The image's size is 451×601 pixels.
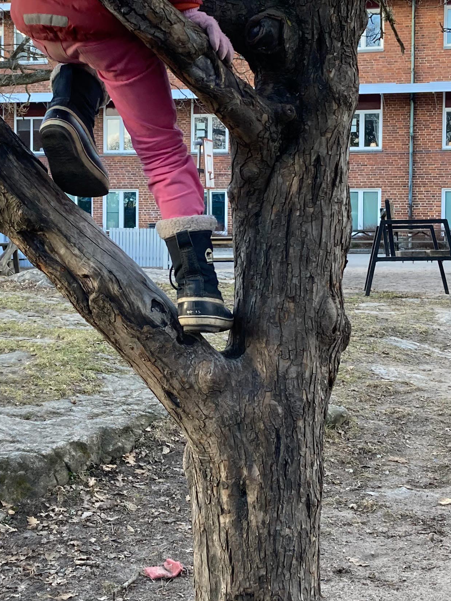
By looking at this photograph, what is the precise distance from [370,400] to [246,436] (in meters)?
5.63

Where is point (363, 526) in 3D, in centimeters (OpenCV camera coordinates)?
(76, 126, 552)

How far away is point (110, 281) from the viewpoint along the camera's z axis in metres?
2.33

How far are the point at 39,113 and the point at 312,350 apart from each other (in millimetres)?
33959

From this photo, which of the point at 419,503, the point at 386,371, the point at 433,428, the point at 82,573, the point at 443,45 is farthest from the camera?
the point at 443,45

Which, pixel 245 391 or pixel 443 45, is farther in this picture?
pixel 443 45

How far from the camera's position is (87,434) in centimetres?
604

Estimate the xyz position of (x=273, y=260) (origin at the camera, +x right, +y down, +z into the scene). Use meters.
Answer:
(0.12, -0.11, 2.54)

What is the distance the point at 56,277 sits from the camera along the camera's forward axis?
2.39 meters

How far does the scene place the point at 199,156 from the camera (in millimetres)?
30725

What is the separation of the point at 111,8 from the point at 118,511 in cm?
397

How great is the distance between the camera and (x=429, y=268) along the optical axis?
2246 centimetres

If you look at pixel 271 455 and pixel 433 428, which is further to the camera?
pixel 433 428

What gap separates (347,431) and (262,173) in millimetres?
4848

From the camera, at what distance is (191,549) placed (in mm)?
4819

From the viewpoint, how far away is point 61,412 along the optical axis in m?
6.44

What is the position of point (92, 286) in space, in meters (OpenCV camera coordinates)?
(-0.33, -0.04, 2.33)

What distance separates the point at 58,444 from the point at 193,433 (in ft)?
11.0

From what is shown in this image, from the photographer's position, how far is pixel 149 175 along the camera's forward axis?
2480mm

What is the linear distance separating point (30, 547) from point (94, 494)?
0.80m

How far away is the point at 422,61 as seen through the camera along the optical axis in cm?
3309

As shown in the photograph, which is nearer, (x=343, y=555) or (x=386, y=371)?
(x=343, y=555)

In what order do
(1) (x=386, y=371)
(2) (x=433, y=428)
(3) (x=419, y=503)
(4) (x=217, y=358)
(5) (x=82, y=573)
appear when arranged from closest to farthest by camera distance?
(4) (x=217, y=358) → (5) (x=82, y=573) → (3) (x=419, y=503) → (2) (x=433, y=428) → (1) (x=386, y=371)
